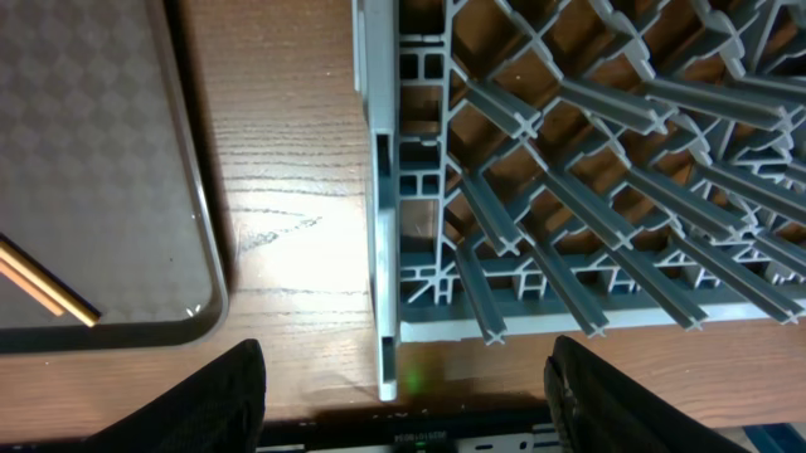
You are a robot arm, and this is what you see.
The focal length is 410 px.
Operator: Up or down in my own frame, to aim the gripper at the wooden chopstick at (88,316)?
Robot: Down.
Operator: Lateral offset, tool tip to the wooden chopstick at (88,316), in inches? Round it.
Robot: Left: 9 in.
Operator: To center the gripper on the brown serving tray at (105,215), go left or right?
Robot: Left.
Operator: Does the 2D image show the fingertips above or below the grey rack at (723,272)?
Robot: Below.
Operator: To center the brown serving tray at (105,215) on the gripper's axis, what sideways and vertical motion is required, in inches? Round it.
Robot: Left: 7 in, down: 1 in.
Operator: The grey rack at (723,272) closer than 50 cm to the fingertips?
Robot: Yep.
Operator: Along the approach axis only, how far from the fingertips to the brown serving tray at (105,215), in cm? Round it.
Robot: 16 cm.
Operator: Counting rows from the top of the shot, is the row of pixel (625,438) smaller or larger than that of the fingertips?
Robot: Larger.
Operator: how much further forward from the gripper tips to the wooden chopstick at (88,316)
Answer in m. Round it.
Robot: 0.16 m.
